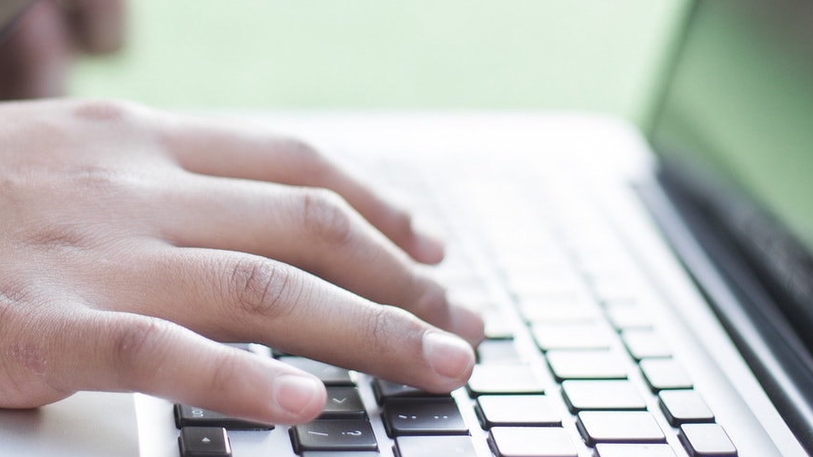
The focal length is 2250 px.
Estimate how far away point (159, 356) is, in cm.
40.0
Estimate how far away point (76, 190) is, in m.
0.442
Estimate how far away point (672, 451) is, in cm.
40.3
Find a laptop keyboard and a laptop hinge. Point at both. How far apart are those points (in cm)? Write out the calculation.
Laptop keyboard: at (510, 426), depth ≈ 40.7 cm
Laptop hinge: at (769, 342), depth ≈ 44.9 cm
Offset across the image ≈ 5.7 cm
Depth offset = 44.9 − 40.7 = 4.2 cm
Straight-line distance = √(offset across the image² + depth offset²) = √(5.7² + 4.2²) = 7.1 cm
